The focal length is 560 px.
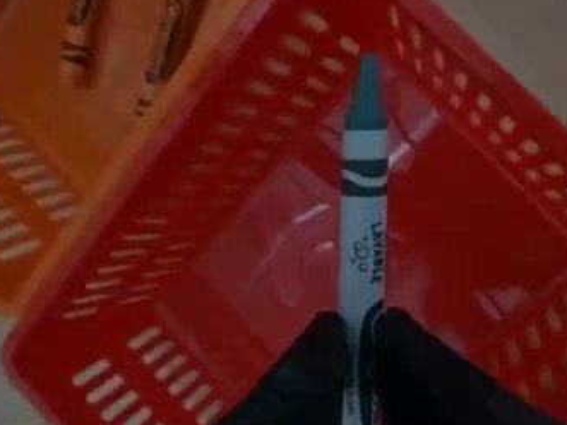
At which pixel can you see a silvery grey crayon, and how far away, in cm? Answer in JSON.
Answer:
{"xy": [360, 216], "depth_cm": 9.6}

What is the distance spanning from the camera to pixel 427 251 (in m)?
0.17

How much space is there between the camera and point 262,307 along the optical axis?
0.19 meters

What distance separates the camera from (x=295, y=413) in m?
0.06

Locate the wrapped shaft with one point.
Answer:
(355, 331)

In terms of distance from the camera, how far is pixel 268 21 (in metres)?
0.12

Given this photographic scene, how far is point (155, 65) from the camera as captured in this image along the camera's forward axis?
0.615ft

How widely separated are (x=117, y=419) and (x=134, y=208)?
2.67 inches

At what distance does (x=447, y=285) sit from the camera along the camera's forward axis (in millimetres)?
164

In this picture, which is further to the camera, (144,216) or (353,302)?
(144,216)

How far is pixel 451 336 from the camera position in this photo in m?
0.17

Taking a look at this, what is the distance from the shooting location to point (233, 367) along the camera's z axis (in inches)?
7.70

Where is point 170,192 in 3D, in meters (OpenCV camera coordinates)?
(-0.031, -0.005, 0.154)

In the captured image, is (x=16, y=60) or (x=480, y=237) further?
(x=16, y=60)

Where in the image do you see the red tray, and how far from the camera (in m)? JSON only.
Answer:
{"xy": [562, 249], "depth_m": 0.149}

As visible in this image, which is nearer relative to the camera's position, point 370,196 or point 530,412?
point 530,412

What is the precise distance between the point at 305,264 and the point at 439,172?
0.05 m

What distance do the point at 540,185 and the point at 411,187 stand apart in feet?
0.13

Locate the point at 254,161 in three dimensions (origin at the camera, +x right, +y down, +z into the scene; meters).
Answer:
(-0.009, -0.015, 0.172)

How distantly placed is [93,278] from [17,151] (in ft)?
0.25
